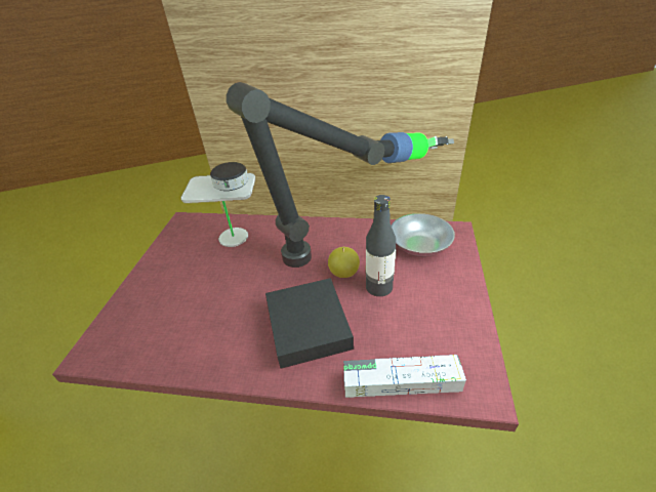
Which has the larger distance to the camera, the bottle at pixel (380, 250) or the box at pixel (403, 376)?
the bottle
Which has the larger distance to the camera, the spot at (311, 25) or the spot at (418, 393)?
the spot at (311, 25)
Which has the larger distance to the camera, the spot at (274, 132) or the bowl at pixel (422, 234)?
the spot at (274, 132)
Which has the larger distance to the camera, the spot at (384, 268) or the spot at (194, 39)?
the spot at (194, 39)
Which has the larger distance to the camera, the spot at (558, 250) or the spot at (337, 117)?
the spot at (558, 250)
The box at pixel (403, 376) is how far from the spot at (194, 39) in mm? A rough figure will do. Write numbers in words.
one thousand fifty-three millimetres
